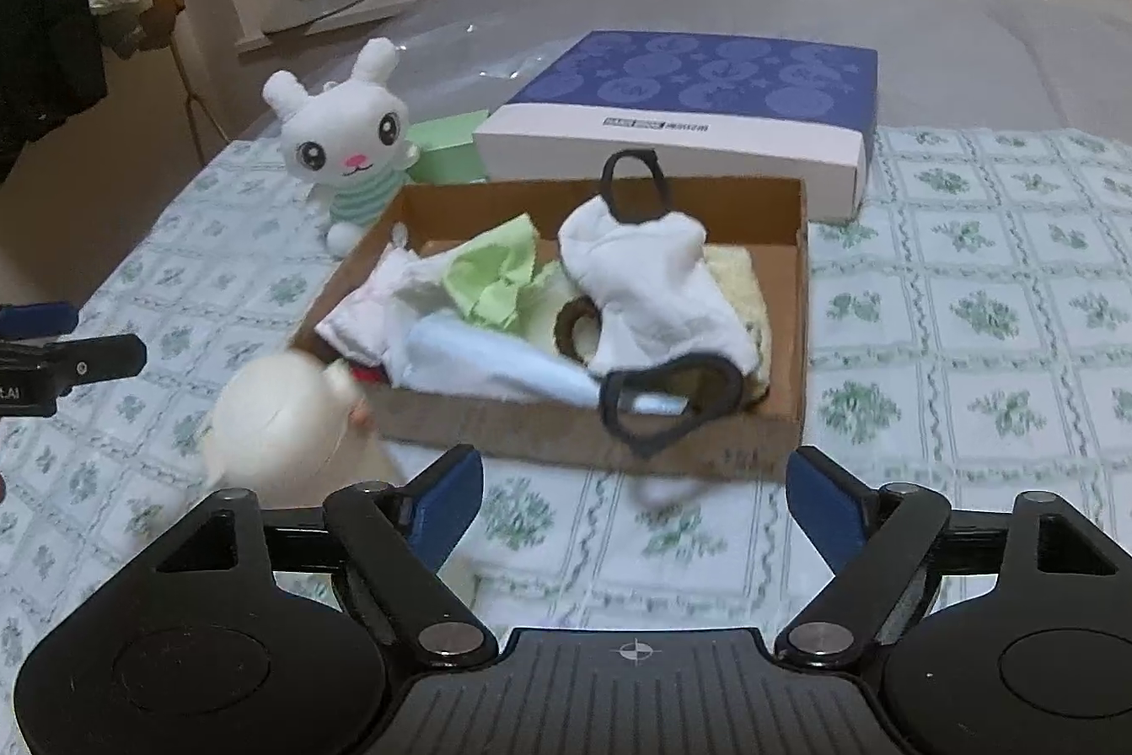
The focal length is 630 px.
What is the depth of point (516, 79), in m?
0.767
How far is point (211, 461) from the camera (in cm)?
18.5
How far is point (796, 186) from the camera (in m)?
0.441
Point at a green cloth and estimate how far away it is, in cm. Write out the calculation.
Pixel: (492, 282)
Edges: (456, 305), (537, 264)
Size in pixels = √((537 - 456)² + (305 - 264)²) = 91 px
True size ≈ 6.2 cm
Depth = focal length · true size / size in pixels = 630 · 6.2 / 91 = 42.9 cm
